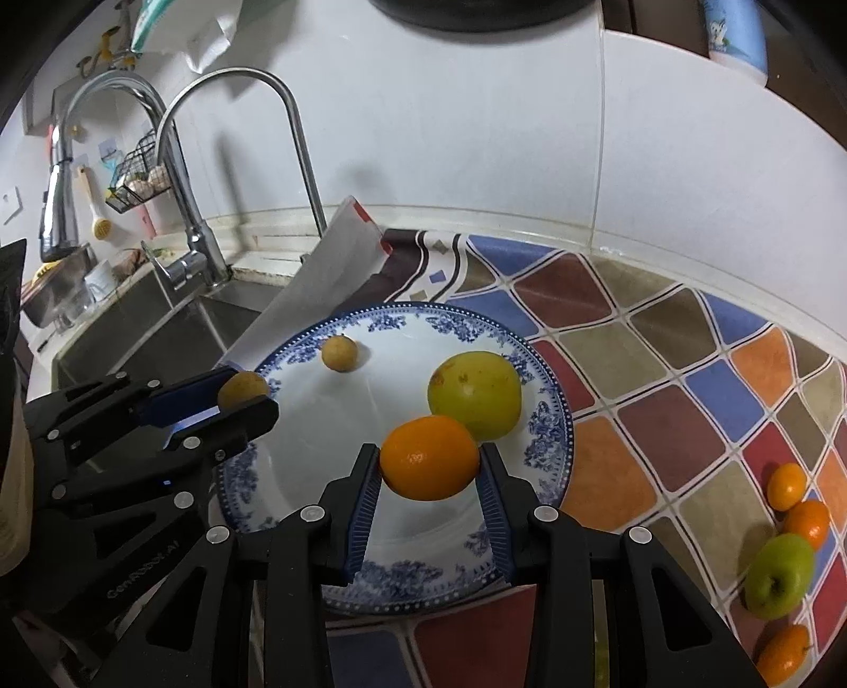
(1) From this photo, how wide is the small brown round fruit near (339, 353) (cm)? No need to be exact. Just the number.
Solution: 3
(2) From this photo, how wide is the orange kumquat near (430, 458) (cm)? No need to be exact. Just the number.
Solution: 3
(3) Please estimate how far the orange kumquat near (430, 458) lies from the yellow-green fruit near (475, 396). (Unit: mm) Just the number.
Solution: 56
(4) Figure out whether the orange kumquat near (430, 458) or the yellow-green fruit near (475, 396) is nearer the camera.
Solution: orange kumquat
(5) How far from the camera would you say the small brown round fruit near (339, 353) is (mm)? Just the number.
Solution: 218
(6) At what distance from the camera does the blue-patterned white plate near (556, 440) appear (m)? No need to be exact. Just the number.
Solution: 0.16
